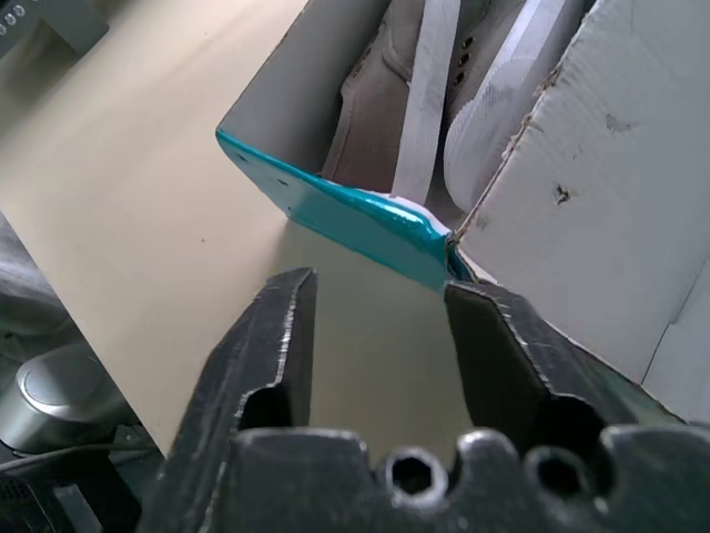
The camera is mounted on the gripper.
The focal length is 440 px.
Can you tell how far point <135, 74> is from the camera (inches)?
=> 13.5
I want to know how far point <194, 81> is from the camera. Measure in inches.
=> 12.7
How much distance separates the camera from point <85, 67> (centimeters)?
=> 36.3
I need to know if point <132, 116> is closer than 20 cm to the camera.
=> No.
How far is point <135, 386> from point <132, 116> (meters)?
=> 0.207
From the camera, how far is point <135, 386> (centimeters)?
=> 21.7
